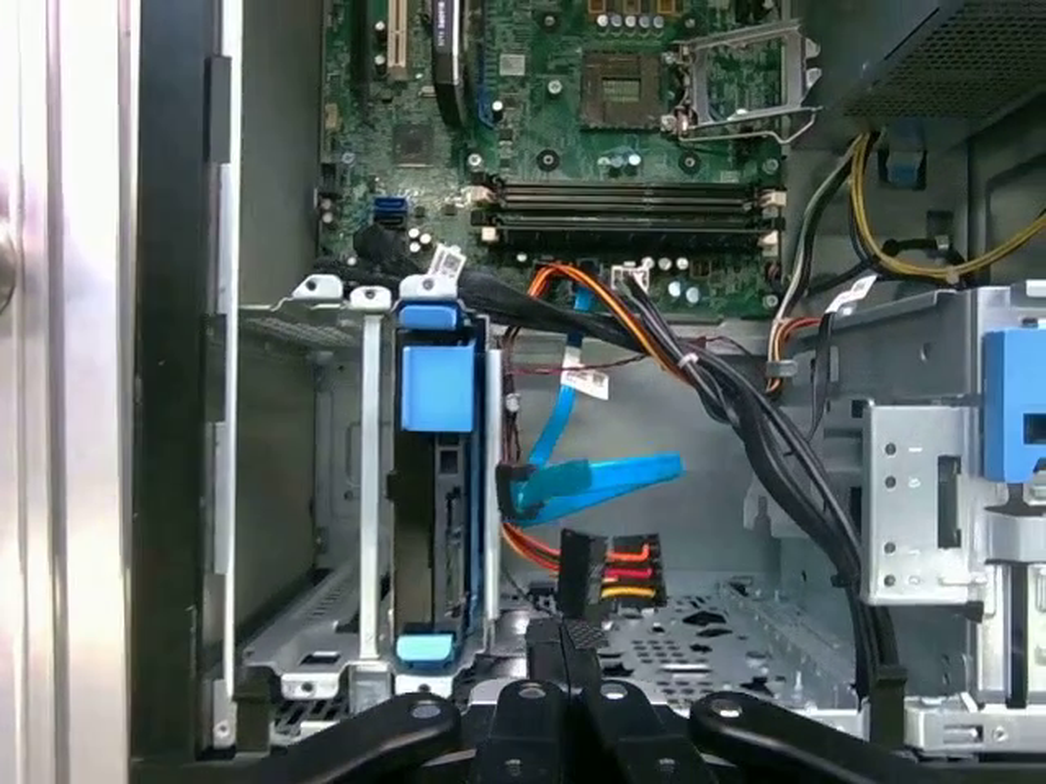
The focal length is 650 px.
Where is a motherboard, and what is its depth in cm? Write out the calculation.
Position in the image: (525, 134)
Edges: (322, 151), (781, 160)
Size in the image = sqrt((781 - 322)^2 + (160 - 151)^2) = 459 px
Physical size ≈ 24.2 cm
Distance = focal length * physical size / size in the image = 650 * 24.2 / 459 = 34.3 cm
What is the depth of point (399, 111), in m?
0.341
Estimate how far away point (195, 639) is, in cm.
18.2
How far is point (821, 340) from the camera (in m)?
0.277
